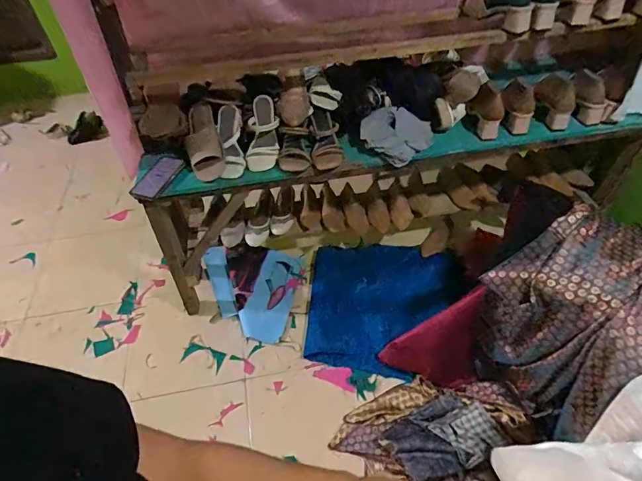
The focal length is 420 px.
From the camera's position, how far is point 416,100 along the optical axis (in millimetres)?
1199

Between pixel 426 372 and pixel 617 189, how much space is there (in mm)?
961

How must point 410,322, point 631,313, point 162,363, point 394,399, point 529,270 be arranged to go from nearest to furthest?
1. point 631,313
2. point 529,270
3. point 394,399
4. point 162,363
5. point 410,322

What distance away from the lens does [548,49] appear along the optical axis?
57.56 inches

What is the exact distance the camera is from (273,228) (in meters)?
1.471

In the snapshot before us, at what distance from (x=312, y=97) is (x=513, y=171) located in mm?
900

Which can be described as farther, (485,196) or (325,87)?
(485,196)

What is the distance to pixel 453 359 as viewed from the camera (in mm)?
1262

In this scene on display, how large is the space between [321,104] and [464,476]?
1099 mm

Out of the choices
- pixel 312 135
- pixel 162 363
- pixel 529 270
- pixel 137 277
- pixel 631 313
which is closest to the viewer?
pixel 631 313

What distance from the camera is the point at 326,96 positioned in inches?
48.01

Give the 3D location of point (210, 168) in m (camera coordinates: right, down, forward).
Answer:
(-0.297, -0.194, 1.114)

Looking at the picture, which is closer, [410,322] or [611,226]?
[611,226]

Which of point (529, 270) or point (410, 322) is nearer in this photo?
point (529, 270)

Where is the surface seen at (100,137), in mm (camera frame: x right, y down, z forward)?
(-1230, -577, 2315)

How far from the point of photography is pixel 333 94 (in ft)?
4.015

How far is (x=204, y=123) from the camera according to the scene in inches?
43.98

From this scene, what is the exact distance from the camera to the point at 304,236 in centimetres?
179.1

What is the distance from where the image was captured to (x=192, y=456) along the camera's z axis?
364mm

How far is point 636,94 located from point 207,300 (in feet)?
5.076

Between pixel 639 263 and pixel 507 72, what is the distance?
83.1 cm

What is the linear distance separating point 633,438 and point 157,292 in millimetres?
1518

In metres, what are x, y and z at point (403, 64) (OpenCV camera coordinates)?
(0.238, -0.510, 1.201)
